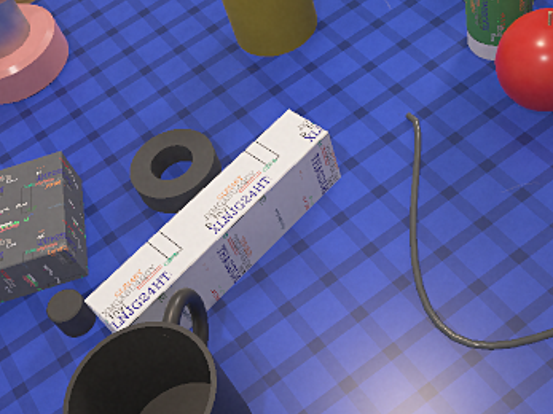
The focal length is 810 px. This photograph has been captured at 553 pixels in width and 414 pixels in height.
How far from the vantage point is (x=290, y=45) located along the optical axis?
2.141 feet

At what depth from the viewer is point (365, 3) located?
0.669 meters

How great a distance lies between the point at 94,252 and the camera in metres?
0.584

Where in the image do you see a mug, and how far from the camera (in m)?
(158, 410), 0.494 m

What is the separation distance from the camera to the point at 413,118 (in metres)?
0.579

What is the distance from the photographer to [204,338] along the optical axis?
0.492 meters

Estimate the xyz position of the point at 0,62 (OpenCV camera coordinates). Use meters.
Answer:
(-0.226, -0.118, 0.679)

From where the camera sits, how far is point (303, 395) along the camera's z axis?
1.578ft

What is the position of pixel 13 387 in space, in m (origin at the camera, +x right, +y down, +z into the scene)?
(-0.171, 0.118, 0.534)

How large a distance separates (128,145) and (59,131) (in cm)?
6.8

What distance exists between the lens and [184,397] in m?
0.495

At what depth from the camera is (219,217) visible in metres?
0.511
